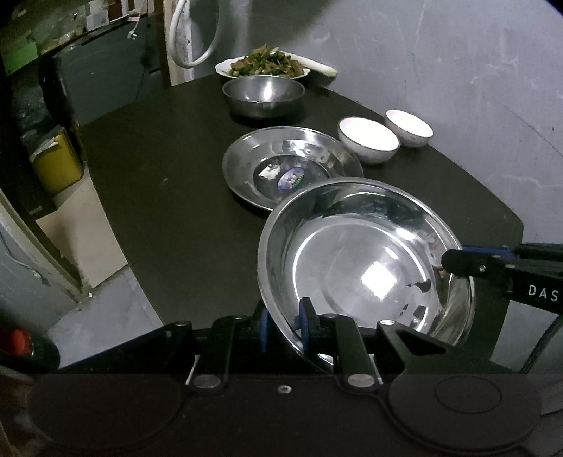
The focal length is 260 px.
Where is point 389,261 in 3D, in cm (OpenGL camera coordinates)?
(8.3, -1.6, -19.4)

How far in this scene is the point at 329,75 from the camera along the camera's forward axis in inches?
18.46

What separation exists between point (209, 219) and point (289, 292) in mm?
131

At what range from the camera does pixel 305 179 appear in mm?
306

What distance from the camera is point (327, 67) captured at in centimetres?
46.1

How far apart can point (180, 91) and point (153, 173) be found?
0.916 ft

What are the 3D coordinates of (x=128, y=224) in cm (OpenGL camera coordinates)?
(-16.7, 1.6, -24.5)

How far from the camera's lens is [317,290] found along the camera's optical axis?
17.7cm

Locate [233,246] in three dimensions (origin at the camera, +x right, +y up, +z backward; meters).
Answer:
(-0.048, -0.006, -0.241)

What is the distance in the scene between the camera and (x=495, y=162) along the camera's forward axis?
1.065 feet

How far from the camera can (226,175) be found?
0.265m

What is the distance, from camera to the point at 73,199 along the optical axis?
4.034ft

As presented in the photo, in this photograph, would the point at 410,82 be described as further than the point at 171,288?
Yes

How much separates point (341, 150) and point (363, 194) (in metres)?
0.133

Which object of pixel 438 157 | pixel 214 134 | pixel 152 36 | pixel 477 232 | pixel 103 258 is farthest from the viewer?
pixel 103 258

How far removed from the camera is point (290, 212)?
0.184 metres

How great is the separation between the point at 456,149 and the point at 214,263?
1.442ft

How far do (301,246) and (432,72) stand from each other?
401mm

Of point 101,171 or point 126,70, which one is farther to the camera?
point 126,70

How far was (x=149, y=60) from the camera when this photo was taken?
80.7 cm

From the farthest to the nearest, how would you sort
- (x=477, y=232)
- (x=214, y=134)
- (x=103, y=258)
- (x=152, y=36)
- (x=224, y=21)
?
1. (x=103, y=258)
2. (x=152, y=36)
3. (x=224, y=21)
4. (x=214, y=134)
5. (x=477, y=232)

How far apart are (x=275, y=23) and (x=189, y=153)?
45.5 cm
